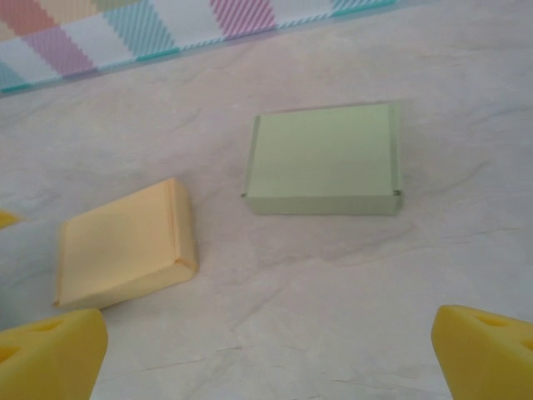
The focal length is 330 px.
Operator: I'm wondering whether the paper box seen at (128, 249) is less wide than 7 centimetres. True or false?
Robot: False.
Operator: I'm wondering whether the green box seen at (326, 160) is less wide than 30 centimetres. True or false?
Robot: True.
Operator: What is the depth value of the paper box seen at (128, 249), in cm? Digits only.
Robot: 34.6
